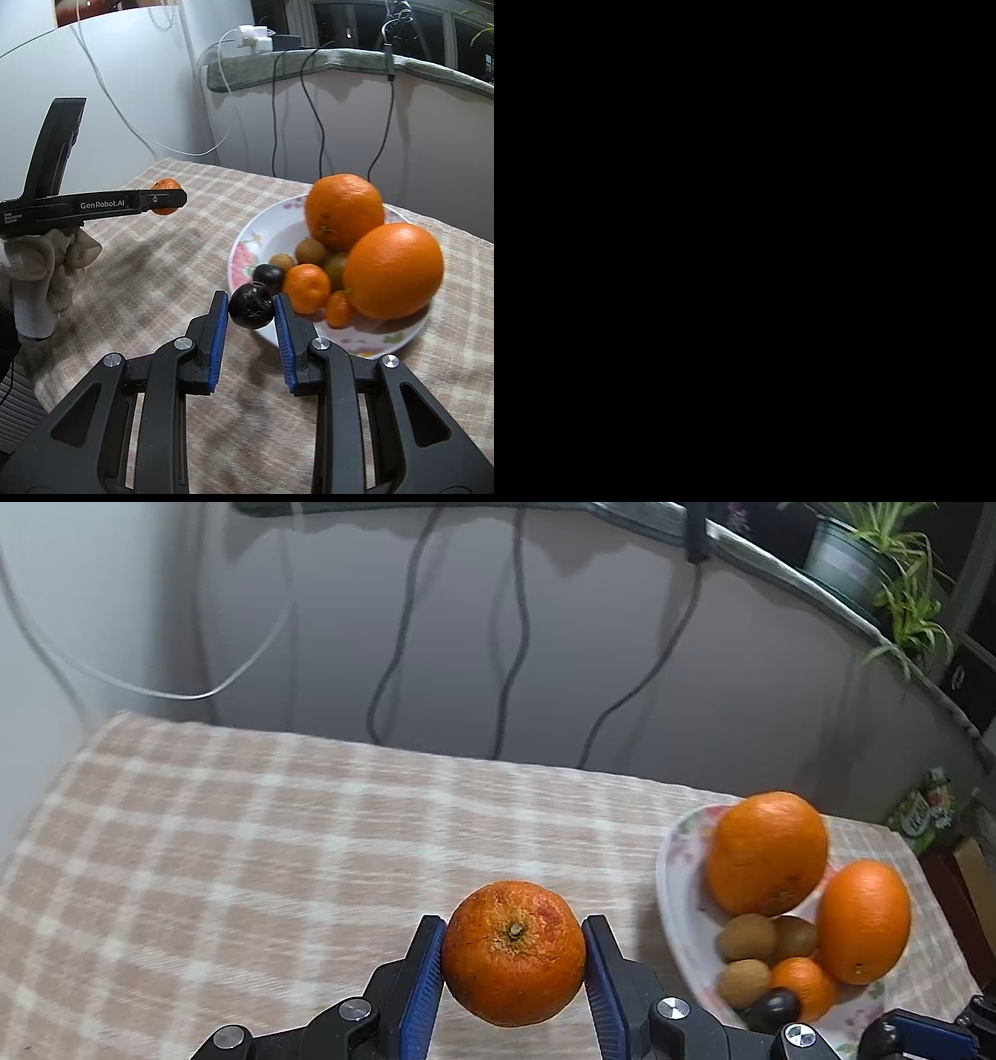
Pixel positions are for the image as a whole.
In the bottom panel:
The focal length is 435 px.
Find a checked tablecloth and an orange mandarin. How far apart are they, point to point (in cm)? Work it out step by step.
Checked tablecloth: pixel (242, 876), depth ≈ 16.9 cm
Orange mandarin: pixel (514, 962), depth ≈ 9.7 cm
Gap across the image ≈ 12.5 cm
Depth gap = 16.9 - 9.7 = 7.2 cm
Straight-line distance = √(gap across the image² + depth gap²) = √(12.5² + 7.2²) = 14.4 cm
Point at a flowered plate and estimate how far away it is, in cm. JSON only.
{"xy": [672, 905], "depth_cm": 19.0}
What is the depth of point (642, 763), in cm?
52.4
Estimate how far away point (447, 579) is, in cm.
34.4
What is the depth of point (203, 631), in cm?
32.8
